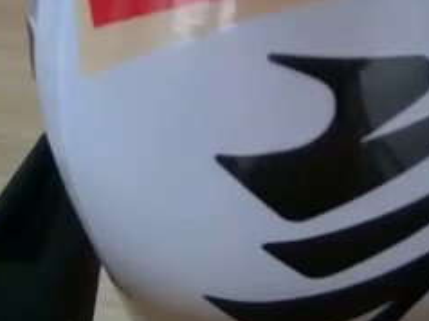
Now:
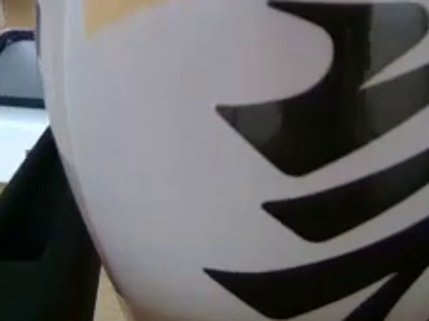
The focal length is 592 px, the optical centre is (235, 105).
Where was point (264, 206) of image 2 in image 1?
moved
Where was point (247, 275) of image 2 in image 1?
moved
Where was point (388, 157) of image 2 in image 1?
moved
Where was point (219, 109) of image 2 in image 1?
moved
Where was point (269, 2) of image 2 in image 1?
moved
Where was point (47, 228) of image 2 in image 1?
on the gripper
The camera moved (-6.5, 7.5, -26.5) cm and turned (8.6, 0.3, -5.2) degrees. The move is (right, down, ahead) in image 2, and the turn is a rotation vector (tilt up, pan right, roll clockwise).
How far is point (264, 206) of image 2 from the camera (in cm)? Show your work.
Same point in image 1: it moved, so can't triangulate
Estimated depth ≈ 6.7 cm
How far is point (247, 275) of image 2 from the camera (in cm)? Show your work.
Same point in image 1: it moved, so can't triangulate
Estimated depth ≈ 7.1 cm
